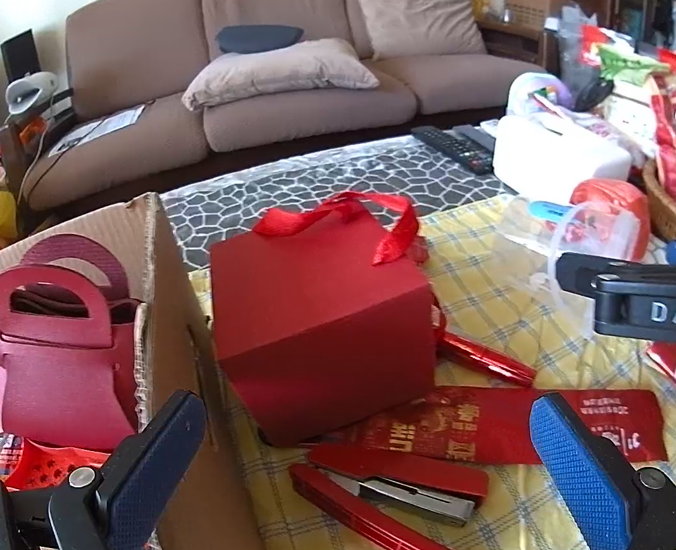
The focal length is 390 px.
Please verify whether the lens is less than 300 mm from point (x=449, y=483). Yes.
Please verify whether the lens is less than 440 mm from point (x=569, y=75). No.
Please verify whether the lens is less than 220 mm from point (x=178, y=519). Yes.
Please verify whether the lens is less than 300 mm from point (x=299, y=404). Yes.
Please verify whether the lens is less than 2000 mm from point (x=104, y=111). Yes.
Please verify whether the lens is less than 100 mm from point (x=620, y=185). No.
